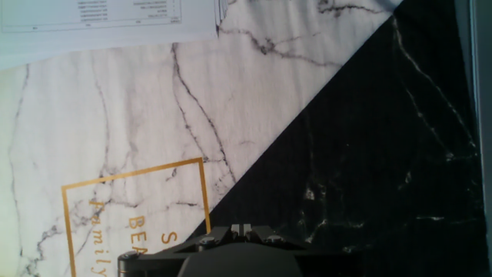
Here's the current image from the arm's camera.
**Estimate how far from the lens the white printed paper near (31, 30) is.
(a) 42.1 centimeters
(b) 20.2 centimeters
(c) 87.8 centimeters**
a

